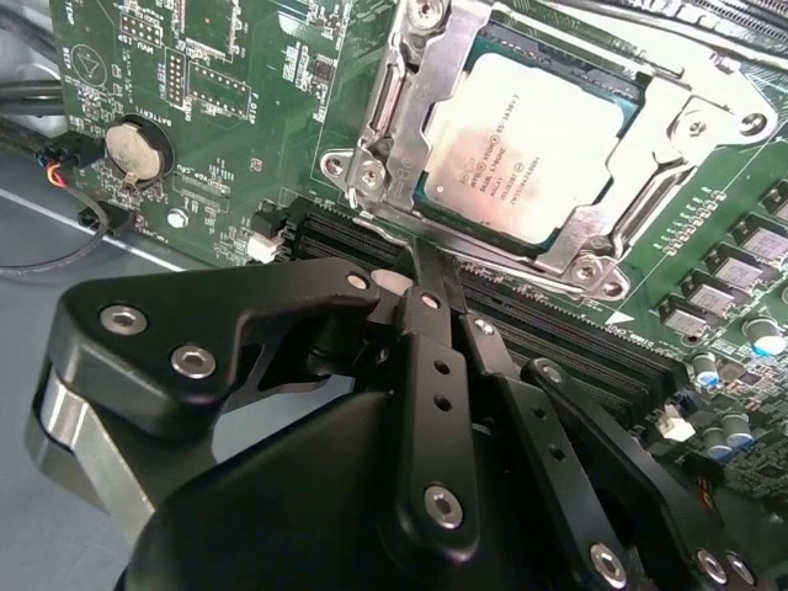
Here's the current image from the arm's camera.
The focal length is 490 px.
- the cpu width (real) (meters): 0.046
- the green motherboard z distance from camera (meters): 0.145
